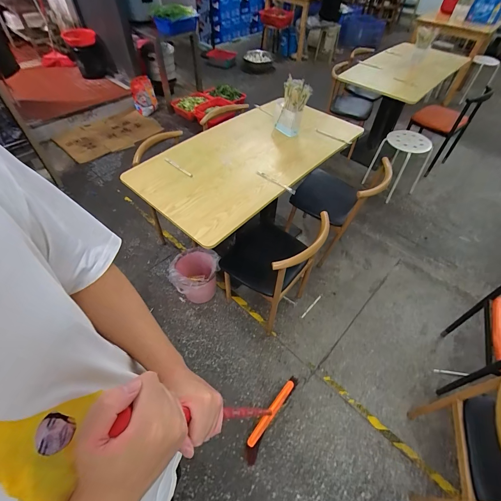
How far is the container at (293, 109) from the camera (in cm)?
135.3
